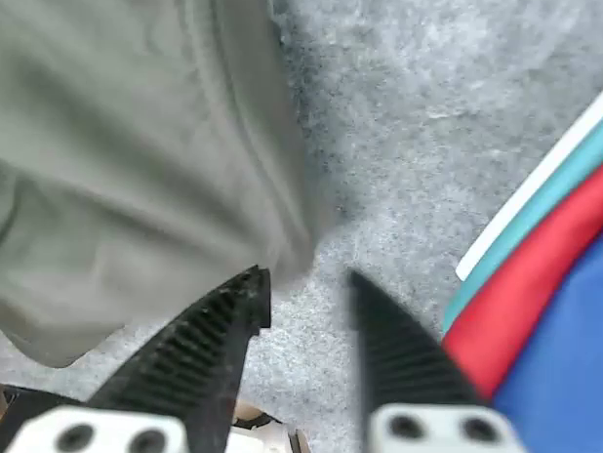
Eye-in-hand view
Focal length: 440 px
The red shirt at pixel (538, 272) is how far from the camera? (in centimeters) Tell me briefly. That's 15.3 cm.
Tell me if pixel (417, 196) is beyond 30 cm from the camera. Nope.
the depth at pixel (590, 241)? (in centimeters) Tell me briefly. I'd say 14.5 cm.
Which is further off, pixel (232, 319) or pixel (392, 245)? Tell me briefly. Pixel (392, 245), it's more distant.
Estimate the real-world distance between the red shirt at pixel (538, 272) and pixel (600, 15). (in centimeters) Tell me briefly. Straight line: 8.6 cm.
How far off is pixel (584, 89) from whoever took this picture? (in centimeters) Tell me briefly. 15.4 cm, roughly.
